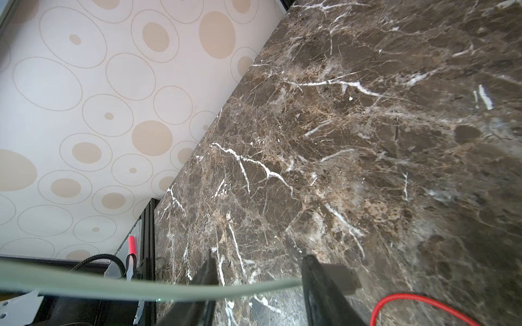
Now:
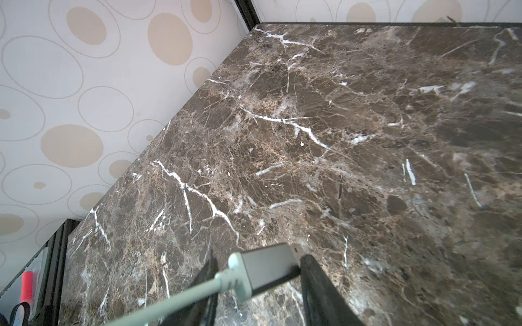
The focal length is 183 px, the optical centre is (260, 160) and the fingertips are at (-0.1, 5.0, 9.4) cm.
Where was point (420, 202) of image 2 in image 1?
[500, 125]
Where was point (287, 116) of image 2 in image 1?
[333, 77]
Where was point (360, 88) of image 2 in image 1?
[416, 27]
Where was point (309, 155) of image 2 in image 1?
[359, 107]
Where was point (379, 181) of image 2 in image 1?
[444, 114]
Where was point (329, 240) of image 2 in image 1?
[386, 179]
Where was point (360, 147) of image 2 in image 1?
[418, 86]
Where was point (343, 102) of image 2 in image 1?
[395, 47]
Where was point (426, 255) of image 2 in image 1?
[509, 177]
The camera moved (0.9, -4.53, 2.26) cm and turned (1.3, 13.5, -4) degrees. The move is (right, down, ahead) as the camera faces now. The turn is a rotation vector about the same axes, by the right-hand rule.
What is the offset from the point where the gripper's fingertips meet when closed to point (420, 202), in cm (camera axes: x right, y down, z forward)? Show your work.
Match in image 1: (500, 125)
Lens distortion: small, but non-square pixels can throw off triangulation
Depth by eye ≈ 16.3 cm
Right of the camera ≈ 14.3 cm
Down from the camera ≈ 3.5 cm
Offset = (right, down, depth) - fingertips = (14.3, 3.5, 16.3) - (-0.1, 5.0, 9.4) = (14.4, -1.5, 6.9) cm
Would the fingertips close on that exact spot? no
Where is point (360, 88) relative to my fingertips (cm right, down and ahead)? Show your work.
Match in image 1: (416, 27)
Lens distortion: small, but non-square pixels can throw off triangulation
Depth by eye ≈ 24.9 cm
Right of the camera ≈ 13.6 cm
Down from the camera ≈ -9.2 cm
Offset = (right, down, depth) - fingertips = (13.6, -9.2, 24.9) - (-0.1, 5.0, 9.4) = (13.7, -14.2, 15.5) cm
Would the fingertips close on that exact spot? no
